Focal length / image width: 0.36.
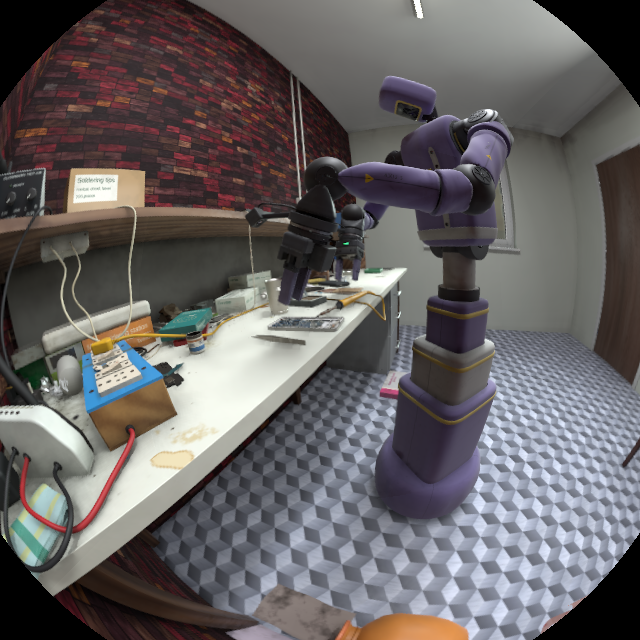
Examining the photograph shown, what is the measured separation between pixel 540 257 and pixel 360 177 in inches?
117.51

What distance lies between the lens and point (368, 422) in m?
1.192

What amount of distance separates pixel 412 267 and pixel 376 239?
21.40 inches

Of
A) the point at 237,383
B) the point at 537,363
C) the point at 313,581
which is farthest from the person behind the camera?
the point at 537,363

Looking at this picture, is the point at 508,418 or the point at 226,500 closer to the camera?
the point at 226,500

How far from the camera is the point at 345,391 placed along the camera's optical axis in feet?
5.003

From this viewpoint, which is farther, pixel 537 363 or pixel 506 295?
pixel 506 295

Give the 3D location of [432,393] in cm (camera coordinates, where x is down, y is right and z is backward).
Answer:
(20.4, 31.2, -56.9)

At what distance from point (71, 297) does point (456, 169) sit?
88.5cm

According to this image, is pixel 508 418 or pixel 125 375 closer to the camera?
pixel 125 375

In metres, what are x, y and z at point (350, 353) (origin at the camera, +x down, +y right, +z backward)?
(0.258, 0.235, -1.762)

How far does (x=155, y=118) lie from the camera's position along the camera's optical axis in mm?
457

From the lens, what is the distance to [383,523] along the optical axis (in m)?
0.595

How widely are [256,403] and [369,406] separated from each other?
1254 millimetres

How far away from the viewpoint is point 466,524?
1.597ft

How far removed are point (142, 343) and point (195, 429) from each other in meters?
0.369

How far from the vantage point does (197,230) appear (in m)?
0.621

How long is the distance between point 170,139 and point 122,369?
2.908 feet

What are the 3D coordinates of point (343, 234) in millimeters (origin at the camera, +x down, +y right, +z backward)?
(-221, 61, -569)

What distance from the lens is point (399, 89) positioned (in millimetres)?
352

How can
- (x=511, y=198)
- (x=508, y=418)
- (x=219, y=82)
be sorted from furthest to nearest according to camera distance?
(x=511, y=198) → (x=508, y=418) → (x=219, y=82)

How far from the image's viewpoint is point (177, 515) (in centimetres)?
58.9

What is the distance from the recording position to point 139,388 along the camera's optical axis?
0.535ft
